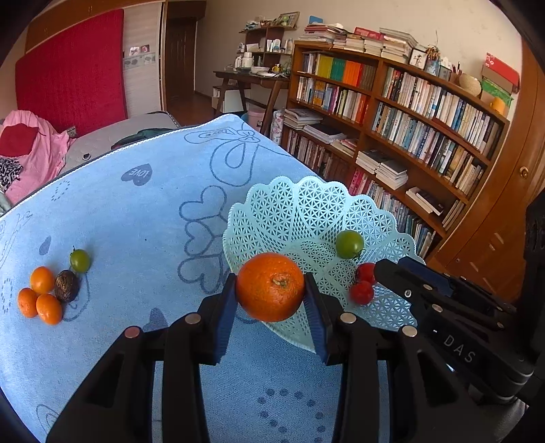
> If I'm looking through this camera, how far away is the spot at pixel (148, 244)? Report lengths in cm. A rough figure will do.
23 cm or so.
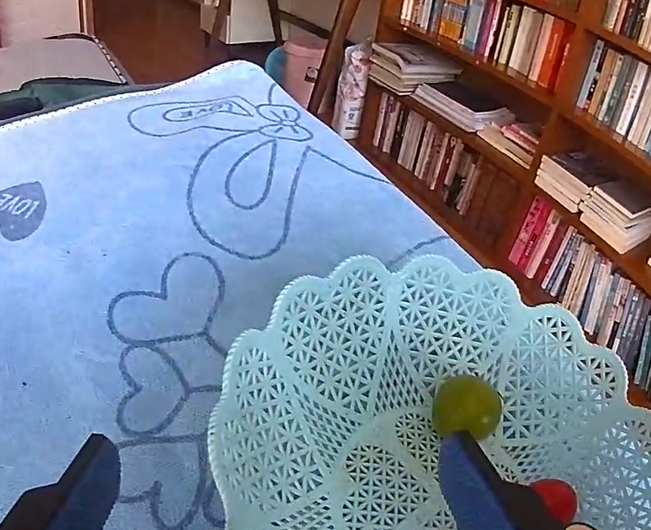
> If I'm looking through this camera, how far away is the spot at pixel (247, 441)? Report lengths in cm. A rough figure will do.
17 cm or so.
